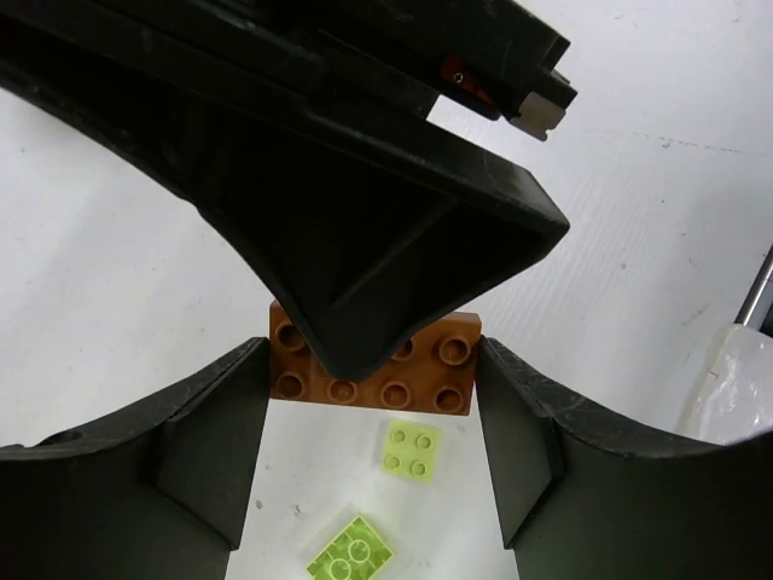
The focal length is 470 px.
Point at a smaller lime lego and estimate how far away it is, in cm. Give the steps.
Pixel: (412, 444)
Edge pixels: (406, 476), (416, 423)
Apparent size = √((416 - 406)² + (476 - 423)²) = 54 px
Real size ≈ 3.2 cm
Depth = focal length · real size / apparent size = 470 · 3.2 / 54 = 27.9 cm
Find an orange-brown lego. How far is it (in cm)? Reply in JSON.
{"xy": [428, 377], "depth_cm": 14.5}
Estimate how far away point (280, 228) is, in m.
0.091
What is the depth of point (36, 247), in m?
0.371
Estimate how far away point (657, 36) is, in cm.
33.1
